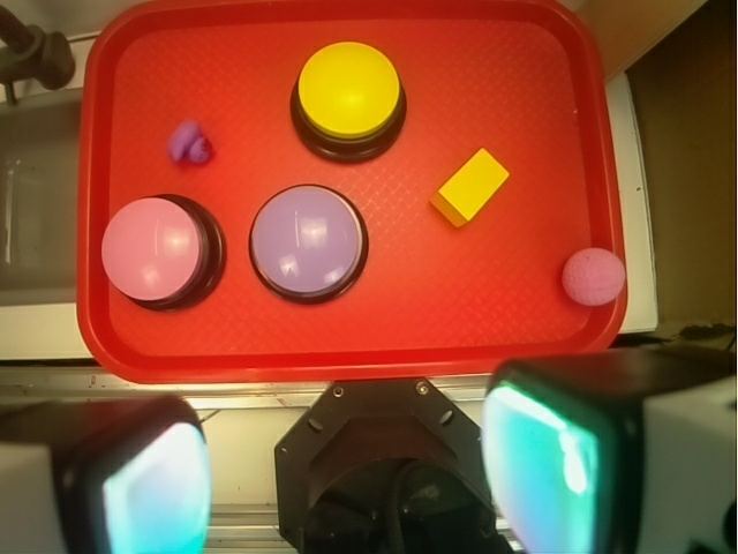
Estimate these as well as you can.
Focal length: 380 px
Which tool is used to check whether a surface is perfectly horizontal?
A spirit level
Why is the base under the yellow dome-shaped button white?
The base under the yellow button is actually black or very dark, not white.
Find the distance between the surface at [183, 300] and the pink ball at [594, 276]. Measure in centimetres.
~28.1 cm
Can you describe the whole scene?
A red tray holds three round dome-topped buttons in different colours, along with a yellow block, a textured pink ball and a small purple object. The tips of a gripper with glowing bluish-green surfaces reach in at the bottom corners, with a dark mounting piece between them. Metal rails and pale surfaces are visible around the tray.
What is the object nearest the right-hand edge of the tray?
A textured pink ball
